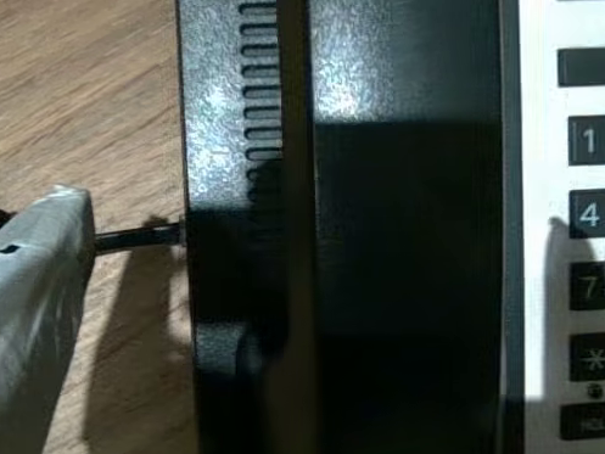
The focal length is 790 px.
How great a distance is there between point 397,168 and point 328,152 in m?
0.01

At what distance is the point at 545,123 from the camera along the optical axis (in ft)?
0.53

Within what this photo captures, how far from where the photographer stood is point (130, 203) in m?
0.20

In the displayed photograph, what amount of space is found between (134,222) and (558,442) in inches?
4.44

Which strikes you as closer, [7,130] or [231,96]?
[231,96]

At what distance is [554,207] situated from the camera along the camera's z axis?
0.532 feet

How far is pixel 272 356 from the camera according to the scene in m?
0.14

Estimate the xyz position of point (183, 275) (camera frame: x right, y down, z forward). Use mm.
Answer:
(-30, 13, 199)

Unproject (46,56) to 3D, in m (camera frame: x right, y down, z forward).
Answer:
(-0.066, -0.043, 0.203)

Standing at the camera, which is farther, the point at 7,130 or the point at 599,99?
the point at 7,130

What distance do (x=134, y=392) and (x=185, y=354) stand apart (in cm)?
1.7

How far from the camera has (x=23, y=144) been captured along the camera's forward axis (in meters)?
0.20

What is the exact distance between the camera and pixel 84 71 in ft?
0.67

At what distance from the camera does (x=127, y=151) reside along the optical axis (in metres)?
0.20

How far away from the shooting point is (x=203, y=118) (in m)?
0.15

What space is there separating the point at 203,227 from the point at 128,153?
0.06 m

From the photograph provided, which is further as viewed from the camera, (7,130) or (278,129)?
(7,130)

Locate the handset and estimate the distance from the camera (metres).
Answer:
(391, 91), 0.128 metres
